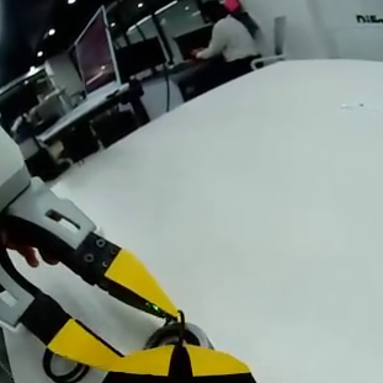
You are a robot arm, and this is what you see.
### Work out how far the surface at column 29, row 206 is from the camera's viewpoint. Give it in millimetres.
142

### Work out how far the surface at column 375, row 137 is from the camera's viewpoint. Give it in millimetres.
276

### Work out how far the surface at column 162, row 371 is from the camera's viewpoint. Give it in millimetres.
74

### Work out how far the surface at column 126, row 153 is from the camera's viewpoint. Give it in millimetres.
505

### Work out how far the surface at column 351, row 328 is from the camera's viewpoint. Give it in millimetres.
115

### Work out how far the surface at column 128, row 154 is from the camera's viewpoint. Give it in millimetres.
495

